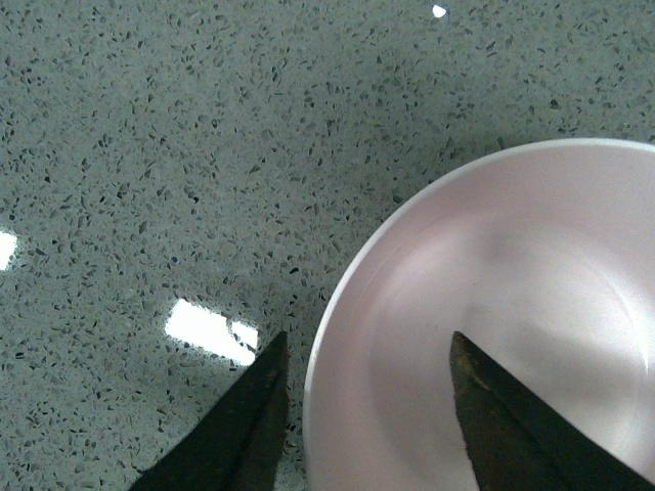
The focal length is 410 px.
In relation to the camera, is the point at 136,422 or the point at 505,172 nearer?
the point at 505,172

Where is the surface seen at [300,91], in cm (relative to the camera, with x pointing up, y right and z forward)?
(5.2, -0.9, 13.2)

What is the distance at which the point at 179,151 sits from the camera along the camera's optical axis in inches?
5.21

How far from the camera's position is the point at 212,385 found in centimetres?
12.8

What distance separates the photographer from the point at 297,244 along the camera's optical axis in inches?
5.08

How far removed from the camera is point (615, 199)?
3.85 inches

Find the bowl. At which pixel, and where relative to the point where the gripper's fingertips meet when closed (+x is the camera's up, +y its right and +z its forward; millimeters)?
(531, 287), offset (11, 54, 23)

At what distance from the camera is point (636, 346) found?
11.9 cm

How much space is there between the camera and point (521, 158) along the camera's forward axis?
8.4cm

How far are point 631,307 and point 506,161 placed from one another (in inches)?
2.83

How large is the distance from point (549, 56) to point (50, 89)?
16.4cm

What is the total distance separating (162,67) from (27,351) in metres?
0.103

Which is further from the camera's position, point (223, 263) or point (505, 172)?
point (223, 263)

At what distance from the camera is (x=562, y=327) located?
12.2 centimetres

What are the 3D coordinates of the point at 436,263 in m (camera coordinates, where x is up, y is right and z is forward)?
(-0.004, 0.033, 0.125)

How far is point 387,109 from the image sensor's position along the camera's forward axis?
130 millimetres

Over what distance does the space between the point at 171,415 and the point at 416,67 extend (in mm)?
136
